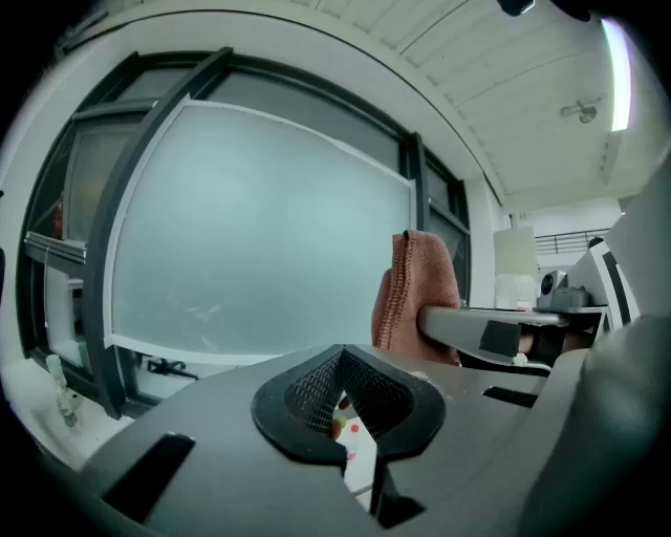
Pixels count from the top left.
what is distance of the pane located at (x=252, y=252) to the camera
Along the camera's viewing axis, the pane located at (x=252, y=252) is 24.4 inches out.
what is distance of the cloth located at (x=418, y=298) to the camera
Along the camera's viewing axis, the cloth located at (x=418, y=298) is 4.6 inches out.
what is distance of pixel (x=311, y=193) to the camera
Along the camera's viewing axis, pixel (x=311, y=193) is 29.4 inches out.
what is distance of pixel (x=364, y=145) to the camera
Along the camera's viewing axis, pixel (x=364, y=145) is 39.1 inches out.
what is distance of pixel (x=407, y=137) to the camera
Along the camera's viewing axis, pixel (x=407, y=137) is 45.3 inches out.
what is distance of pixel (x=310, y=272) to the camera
Along the camera's viewing axis, pixel (x=310, y=272) is 29.1 inches out.
